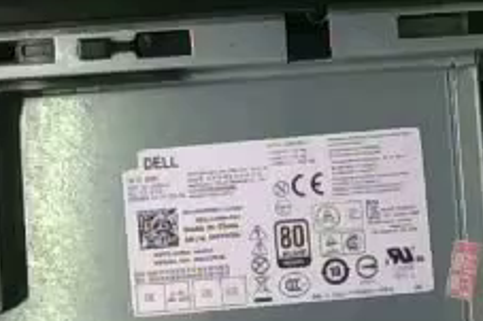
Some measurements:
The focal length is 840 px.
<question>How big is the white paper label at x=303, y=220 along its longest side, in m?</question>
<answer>Estimated 0.077 m.</answer>
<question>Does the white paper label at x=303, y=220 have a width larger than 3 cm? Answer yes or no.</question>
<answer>yes</answer>
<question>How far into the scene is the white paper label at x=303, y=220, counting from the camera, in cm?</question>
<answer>I'd say 21.5 cm.</answer>
